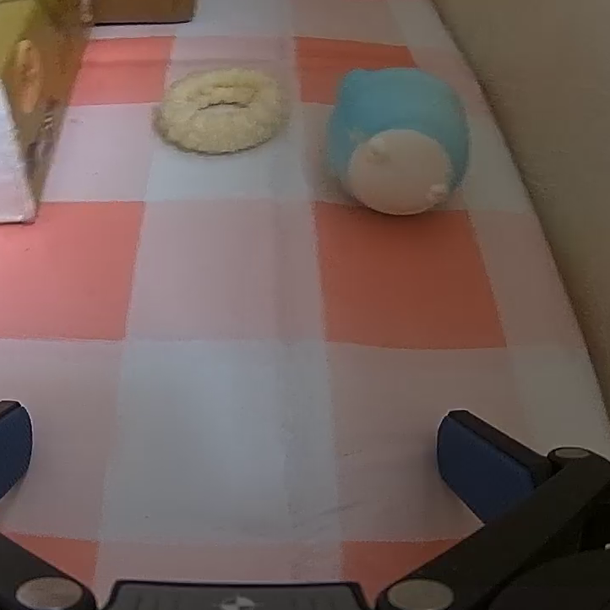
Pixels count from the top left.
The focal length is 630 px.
Any idea how wide the rounded pale-blue soft toy at pixel x=396, y=143 is in centimeters? Answer in JSON.
Answer:
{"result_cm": 4.5}
What depth would a depth sensor at the camera report for the rounded pale-blue soft toy at pixel x=396, y=143 in centimeters? Answer in JSON.
Answer:
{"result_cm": 17.9}
